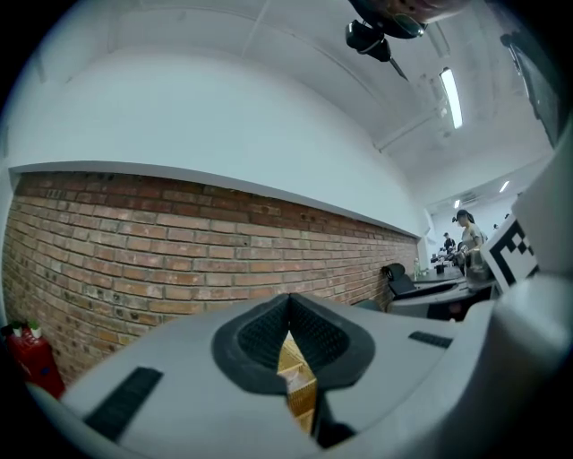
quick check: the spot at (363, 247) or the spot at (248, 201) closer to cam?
The spot at (248, 201).
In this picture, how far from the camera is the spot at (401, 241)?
165.8 centimeters.
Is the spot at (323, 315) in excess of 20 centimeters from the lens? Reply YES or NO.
NO.
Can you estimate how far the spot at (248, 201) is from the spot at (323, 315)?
64.5 centimeters.
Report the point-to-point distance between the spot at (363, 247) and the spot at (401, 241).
123.3 centimeters.
